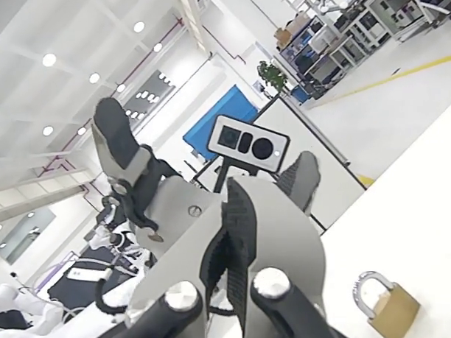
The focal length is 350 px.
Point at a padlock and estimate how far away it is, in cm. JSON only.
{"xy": [396, 308], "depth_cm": 30.3}
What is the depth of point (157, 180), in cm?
22.9
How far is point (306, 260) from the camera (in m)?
0.097
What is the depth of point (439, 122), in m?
0.533
